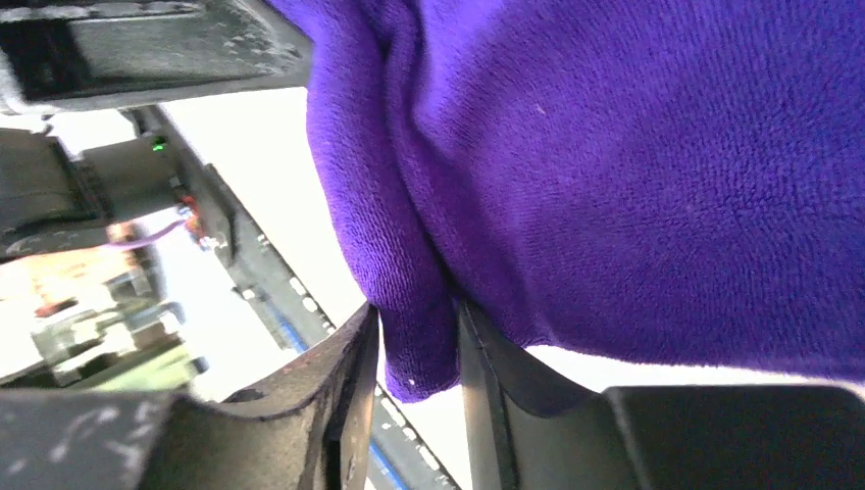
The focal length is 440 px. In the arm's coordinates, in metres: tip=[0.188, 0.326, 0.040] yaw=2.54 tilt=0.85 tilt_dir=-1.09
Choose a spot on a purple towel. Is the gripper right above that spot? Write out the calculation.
Purple towel: pixel (590, 155)
Where the gripper would land: (421, 308)
Error right in the image ≈ 0.043 m
Error up in the image ≈ 0.060 m
Image right, in the arm's axes = (cos(yaw), sin(yaw)) = (cos(2.54), sin(2.54)) = (-0.824, 0.566)
Image up, in the arm's axes = (-sin(yaw), cos(yaw)) = (-0.566, -0.824)
Move = error right × image right + error up × image up = 0.043 × (-0.824, 0.566) + 0.060 × (-0.566, -0.824) = (-0.069, -0.025) m
Goal = tip + move = (0.188, 0.326) + (-0.069, -0.025) = (0.119, 0.301) m
Length of the move = √((-0.069)² + (-0.025)²) = 0.073 m
Lined up (within 0.02 m)? 0.073 ≥ 0.02, so no
